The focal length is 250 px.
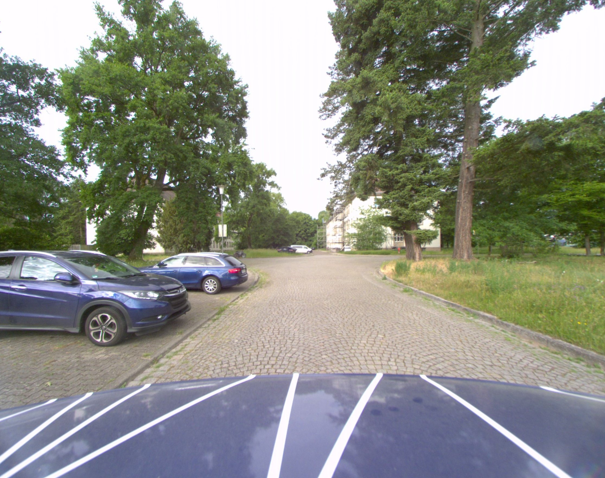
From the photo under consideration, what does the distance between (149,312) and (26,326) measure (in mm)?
1855

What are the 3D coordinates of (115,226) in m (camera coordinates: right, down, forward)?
(-15.46, -1.00, 20.19)

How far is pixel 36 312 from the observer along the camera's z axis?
12.4 ft

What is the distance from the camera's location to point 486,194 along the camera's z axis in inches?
782

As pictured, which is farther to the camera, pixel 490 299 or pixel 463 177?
pixel 463 177

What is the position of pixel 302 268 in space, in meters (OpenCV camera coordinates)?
(-0.02, 2.26, 18.84)

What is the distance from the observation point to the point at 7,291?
3920 millimetres

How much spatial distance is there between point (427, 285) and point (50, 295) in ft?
33.7

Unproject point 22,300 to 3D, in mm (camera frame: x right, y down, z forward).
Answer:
(-4487, 991, 3814)

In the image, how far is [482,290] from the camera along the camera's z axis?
682cm

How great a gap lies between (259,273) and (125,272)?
11.1 metres

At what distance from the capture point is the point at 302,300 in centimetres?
783

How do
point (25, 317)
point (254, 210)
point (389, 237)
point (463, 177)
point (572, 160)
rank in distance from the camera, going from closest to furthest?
point (25, 317) < point (572, 160) < point (463, 177) < point (389, 237) < point (254, 210)

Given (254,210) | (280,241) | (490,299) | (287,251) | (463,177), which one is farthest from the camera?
(280,241)

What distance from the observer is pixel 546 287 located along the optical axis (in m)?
7.18

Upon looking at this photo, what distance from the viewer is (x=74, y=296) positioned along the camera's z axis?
154 inches

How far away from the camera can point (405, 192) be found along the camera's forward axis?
586 inches

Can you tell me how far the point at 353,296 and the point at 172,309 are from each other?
554cm

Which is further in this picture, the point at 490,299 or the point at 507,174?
the point at 507,174

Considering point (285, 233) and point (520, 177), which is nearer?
point (520, 177)

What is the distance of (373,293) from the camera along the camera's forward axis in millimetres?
8997

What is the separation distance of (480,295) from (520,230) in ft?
33.1

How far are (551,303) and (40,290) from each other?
10.5m
